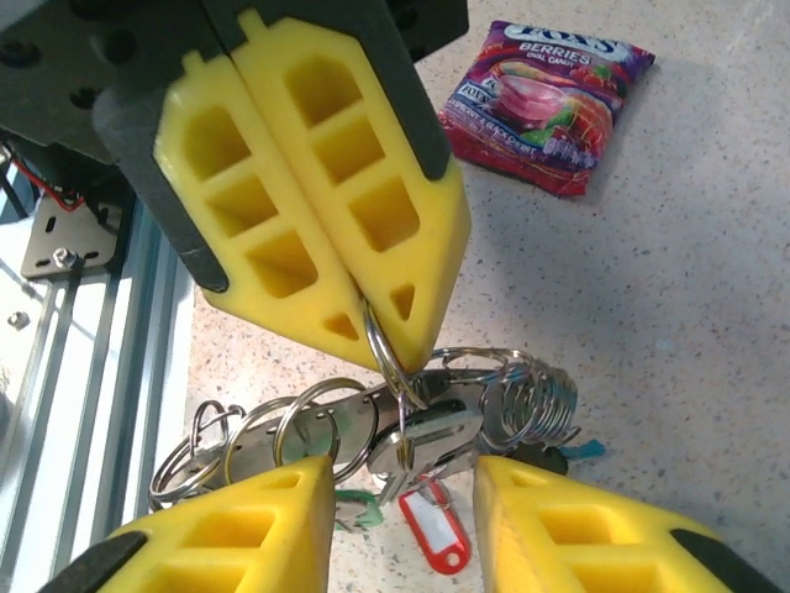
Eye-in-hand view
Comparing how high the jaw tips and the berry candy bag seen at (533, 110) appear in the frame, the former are lower.
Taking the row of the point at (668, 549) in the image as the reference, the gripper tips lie above it.
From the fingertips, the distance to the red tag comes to 168mm.
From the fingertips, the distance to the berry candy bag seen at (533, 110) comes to 316mm.
